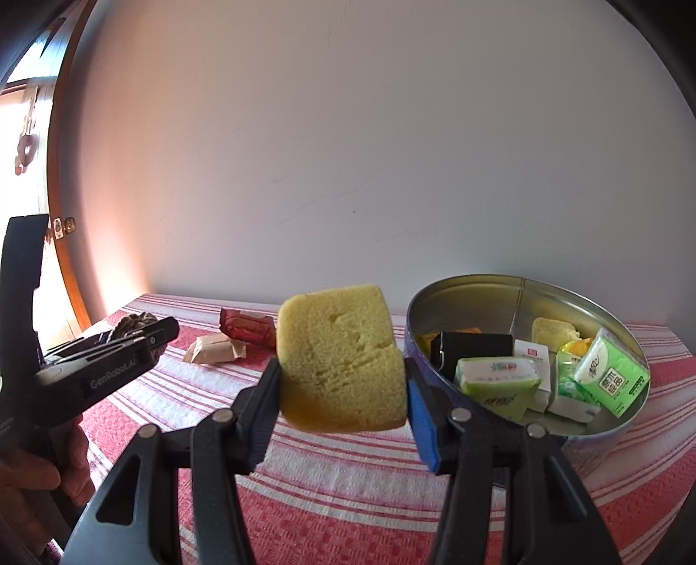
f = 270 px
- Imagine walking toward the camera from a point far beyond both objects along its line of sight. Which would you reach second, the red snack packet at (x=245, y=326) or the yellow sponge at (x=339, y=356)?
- The yellow sponge.
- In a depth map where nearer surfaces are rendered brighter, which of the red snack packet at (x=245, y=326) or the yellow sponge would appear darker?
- The red snack packet.
